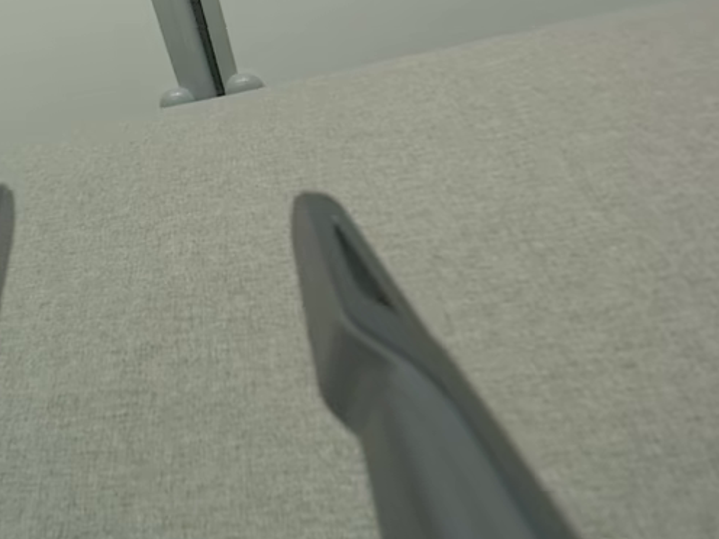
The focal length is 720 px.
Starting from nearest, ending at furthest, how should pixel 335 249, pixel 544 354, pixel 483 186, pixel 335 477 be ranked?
pixel 335 249 → pixel 335 477 → pixel 544 354 → pixel 483 186

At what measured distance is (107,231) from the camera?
0.307 meters

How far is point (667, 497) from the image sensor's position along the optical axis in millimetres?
202

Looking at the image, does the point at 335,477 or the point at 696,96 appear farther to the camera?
the point at 696,96

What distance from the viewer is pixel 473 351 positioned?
0.779ft

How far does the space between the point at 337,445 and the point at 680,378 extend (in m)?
0.095

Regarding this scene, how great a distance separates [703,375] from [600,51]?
21.2cm

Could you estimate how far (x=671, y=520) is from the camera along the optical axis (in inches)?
7.78

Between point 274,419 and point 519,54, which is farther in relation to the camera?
point 519,54

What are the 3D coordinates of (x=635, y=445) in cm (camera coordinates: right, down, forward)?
(6.8, 4.4, 21.2)

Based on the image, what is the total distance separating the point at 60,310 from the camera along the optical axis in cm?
26.9

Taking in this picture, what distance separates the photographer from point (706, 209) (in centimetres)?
27.7

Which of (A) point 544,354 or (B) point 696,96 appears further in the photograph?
(B) point 696,96

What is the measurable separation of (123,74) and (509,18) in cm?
37.4

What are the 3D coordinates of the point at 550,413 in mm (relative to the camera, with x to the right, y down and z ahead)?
(49, 38, 220)

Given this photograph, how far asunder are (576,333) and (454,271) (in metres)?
0.044

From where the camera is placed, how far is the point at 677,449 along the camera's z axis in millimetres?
211

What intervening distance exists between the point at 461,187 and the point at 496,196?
1.4 centimetres

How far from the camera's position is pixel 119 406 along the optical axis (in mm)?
230

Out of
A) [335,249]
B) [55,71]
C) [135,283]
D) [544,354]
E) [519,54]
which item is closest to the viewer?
[335,249]

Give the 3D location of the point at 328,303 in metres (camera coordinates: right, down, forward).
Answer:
(-0.004, 0.004, 0.091)

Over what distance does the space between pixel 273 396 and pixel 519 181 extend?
13.5 cm

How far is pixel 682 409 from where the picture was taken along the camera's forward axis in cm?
21.9
